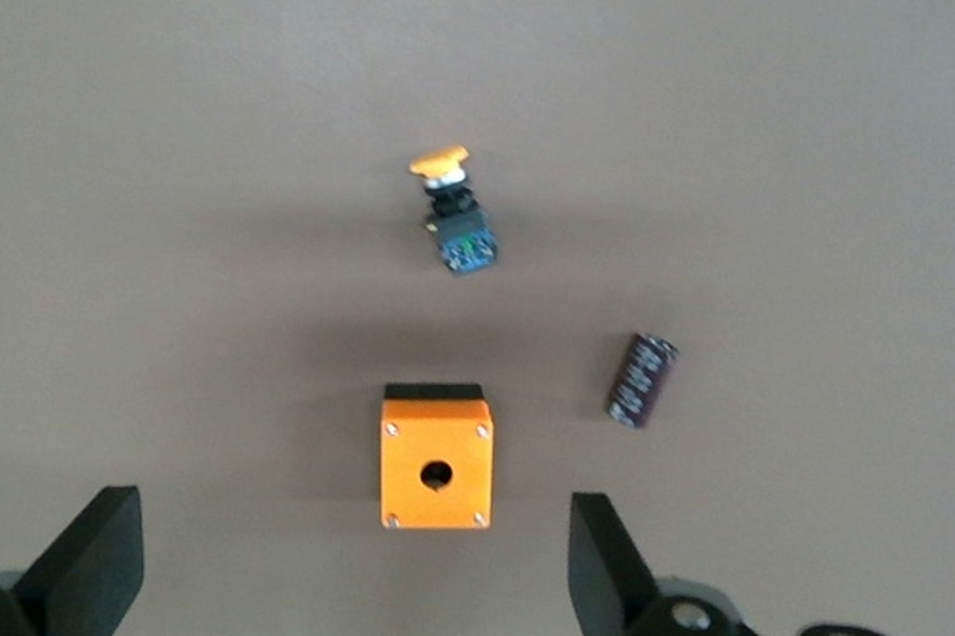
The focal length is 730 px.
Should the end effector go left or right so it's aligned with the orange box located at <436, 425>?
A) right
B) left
A)
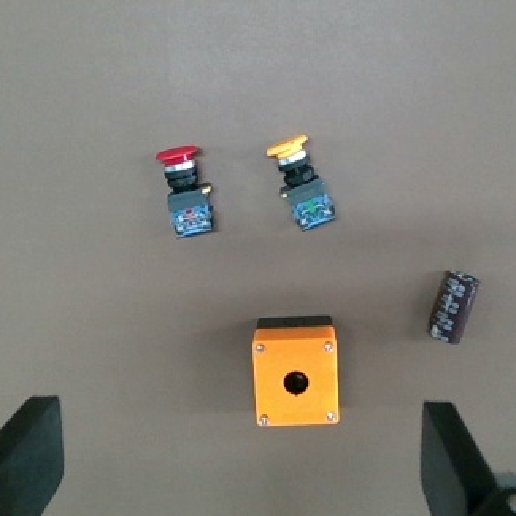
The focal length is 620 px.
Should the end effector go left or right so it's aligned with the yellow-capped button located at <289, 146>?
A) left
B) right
B)
